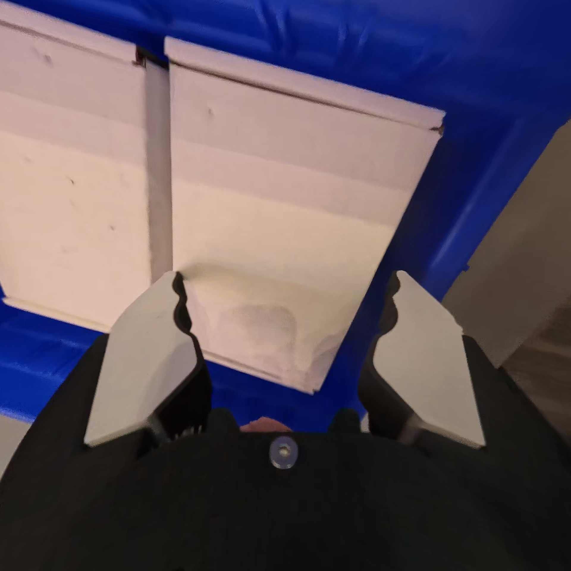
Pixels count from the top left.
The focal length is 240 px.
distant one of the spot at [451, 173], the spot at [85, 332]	spot at [85, 332]
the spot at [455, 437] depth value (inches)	2.2
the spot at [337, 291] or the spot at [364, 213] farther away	spot at [337, 291]
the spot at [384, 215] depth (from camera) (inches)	4.1
